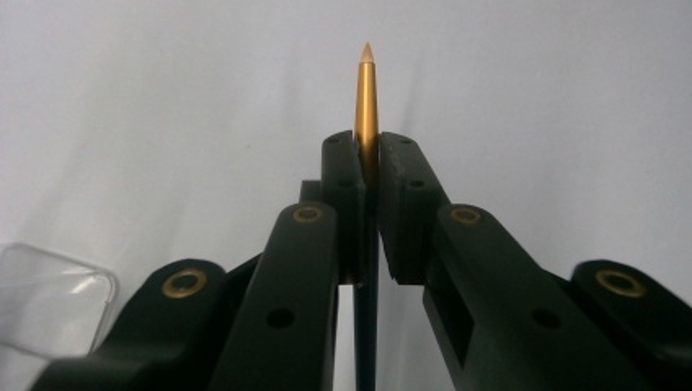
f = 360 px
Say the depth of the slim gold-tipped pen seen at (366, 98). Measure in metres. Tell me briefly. About 0.128m.
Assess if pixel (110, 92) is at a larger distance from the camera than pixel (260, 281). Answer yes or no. yes
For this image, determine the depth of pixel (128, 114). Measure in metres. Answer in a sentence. The depth is 0.176m.
